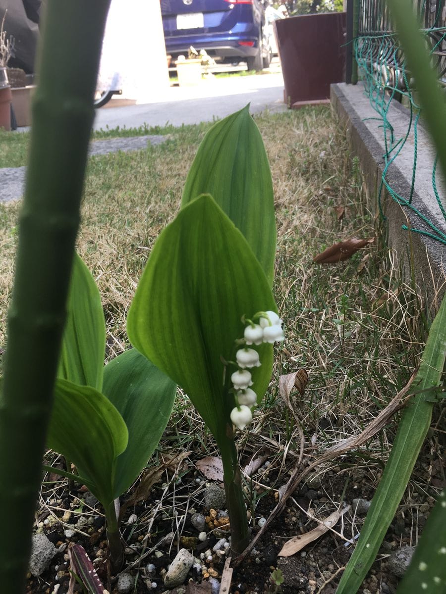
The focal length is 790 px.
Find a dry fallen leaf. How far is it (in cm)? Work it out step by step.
Pixel: (151, 480)
Opposite edges: (119, 512), (190, 451)
Apparent span = sqrt((190 - 119)^2 + (512 - 451)^2) = 94 px
Real span ≈ 5.8 cm
Distance = focal length * real span / apparent span = 790 * 5.8 / 94 = 48.7 cm
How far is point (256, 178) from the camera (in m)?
0.41
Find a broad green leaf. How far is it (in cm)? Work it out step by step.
Pixel: (200, 308)
Opposite edges: (196, 199), (218, 439)
Apparent span = sqrt((218 - 196)^2 + (439 - 199)^2) = 241 px
Real span ≈ 11.5 cm
Distance = focal length * real span / apparent span = 790 * 11.5 / 241 = 37.7 cm
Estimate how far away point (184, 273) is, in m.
0.37
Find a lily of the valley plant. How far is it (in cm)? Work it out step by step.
Pixel: (216, 293)
Opposite edges: (220, 122), (234, 549)
Apparent span = sqrt((234 - 220)^2 + (549 - 122)^2) = 427 px
Real span ≈ 20.8 cm
Distance = focal length * real span / apparent span = 790 * 20.8 / 427 = 38.5 cm
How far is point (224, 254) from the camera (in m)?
0.36
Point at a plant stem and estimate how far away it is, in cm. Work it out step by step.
Pixel: (234, 493)
Opposite edges: (226, 424), (241, 552)
Apparent span = sqrt((241 - 226)^2 + (552 - 424)^2) = 129 px
Real span ≈ 6.9 cm
Distance = focal length * real span / apparent span = 790 * 6.9 / 129 = 42.3 cm
